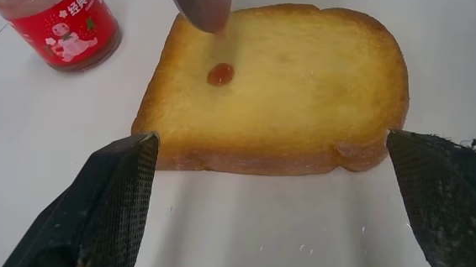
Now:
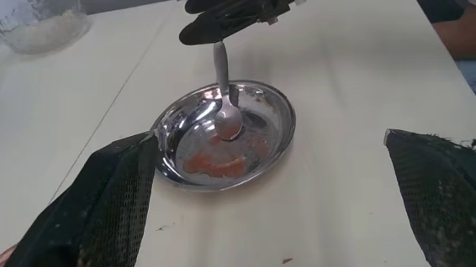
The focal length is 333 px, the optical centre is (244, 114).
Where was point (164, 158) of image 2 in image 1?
out of view
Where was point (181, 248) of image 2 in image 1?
[164, 1]
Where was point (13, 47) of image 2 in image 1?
out of view
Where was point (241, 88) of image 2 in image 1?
out of view
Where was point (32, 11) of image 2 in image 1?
out of view
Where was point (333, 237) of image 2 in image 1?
out of view
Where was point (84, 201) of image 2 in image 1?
on the gripper
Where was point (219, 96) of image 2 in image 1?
out of view
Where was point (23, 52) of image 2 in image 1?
out of view
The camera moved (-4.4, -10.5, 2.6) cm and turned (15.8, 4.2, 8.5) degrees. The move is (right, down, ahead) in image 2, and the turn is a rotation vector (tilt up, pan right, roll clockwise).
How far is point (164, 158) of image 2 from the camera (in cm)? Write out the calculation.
Same point in image 1: out of view, so can't triangulate
Depth ≈ 29.9 cm
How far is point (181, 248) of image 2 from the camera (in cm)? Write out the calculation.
Same point in image 1: (164, 1)
Lens distortion: small
With the camera's turn undone = (164, 1) rotated by (-15.8, -4.2, -8.5) degrees = (133, 110)
Shift in y = 110 − 248 = -138 px
Pixels from centre = 110 − 114 = -4 px
Depth = (focal length × move down − pixels from centre × move ahead) ÷ shift = (333 × (-10.5) − (-4) × 2.6) ÷ (-138) = (-3496.5 − (-10.4)) ÷ (-138) = -3486.1 ÷ (-138) = 25.3 cm
